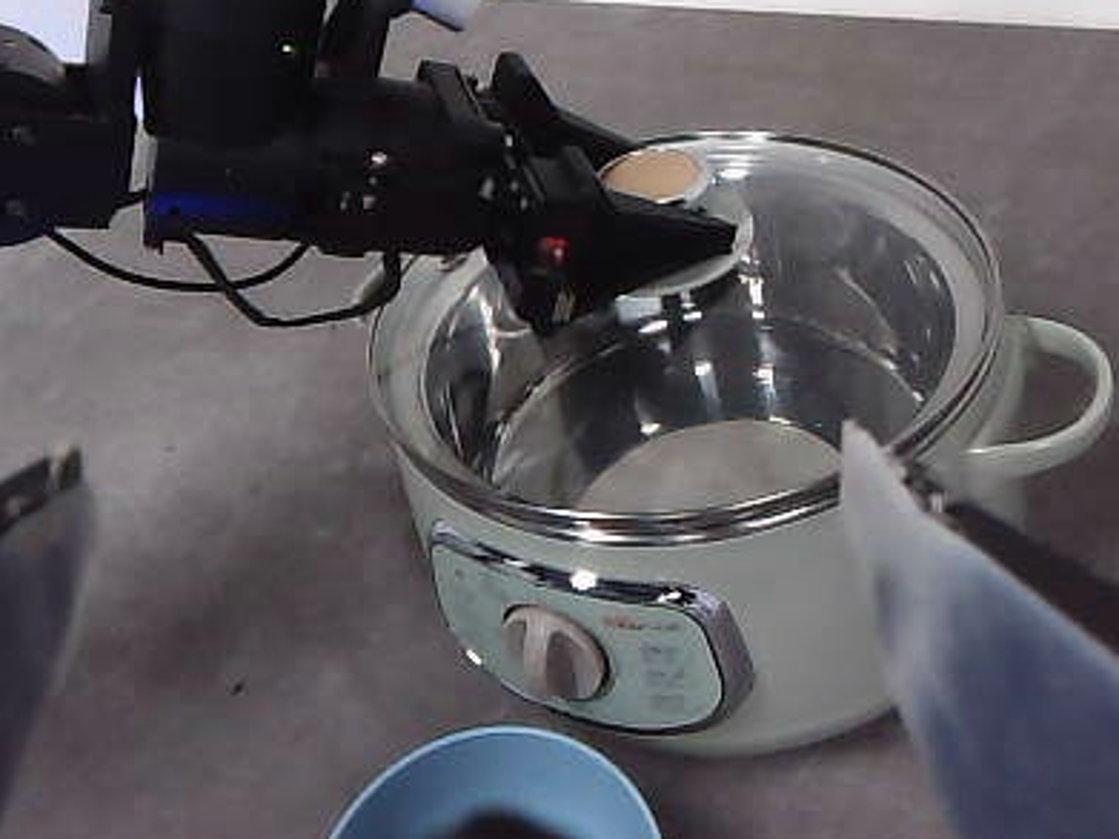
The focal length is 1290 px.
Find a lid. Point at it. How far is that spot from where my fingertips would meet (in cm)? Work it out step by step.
Where the fingertips would meet: pixel (476, 482), depth: about 13.4 cm
Lid: pixel (673, 416), depth: about 60.1 cm
Forward = object depth - fingertip depth = 60.1 - 13.4 = 46.7 cm
Right of the fingertips: about 9.2 cm
Down from the fingertips: about 6.0 cm
Total distance = sqrt(forward^2 + right^2 + down^2) = sqrt(46.7^2 + 9.2^2 + 6.0^2) = 48.0 cm
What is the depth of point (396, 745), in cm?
52.8
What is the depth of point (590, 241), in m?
0.448
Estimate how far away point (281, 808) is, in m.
0.518
